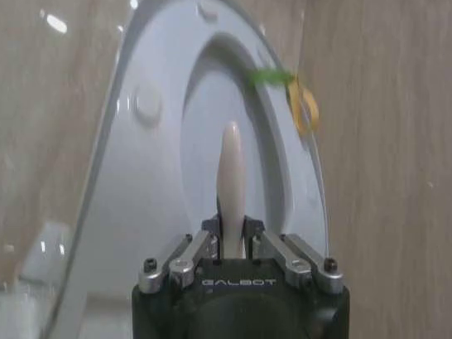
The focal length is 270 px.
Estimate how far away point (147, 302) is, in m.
0.117
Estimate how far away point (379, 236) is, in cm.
66.8
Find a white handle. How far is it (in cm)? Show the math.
Location: (230, 181)
Endpoints: (217, 190), (244, 190)
Size in pixels = 244 - 217 = 27 px
True size ≈ 2.0 cm
Distance from the camera = focal length · true size / size in pixels = 270 · 2.0 / 27 = 20.0 cm
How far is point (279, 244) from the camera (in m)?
0.154
